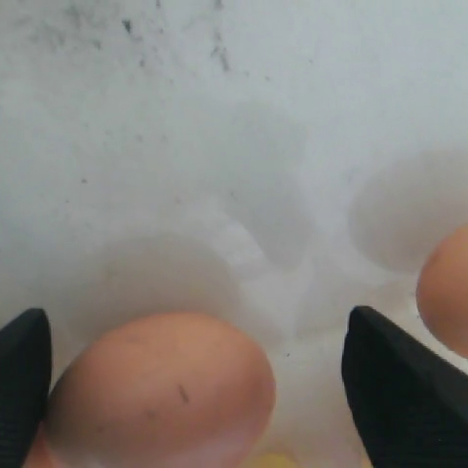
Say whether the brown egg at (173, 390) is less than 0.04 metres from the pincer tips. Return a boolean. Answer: True
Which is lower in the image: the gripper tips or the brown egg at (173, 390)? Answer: The brown egg at (173, 390)
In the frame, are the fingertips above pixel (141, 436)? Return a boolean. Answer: True
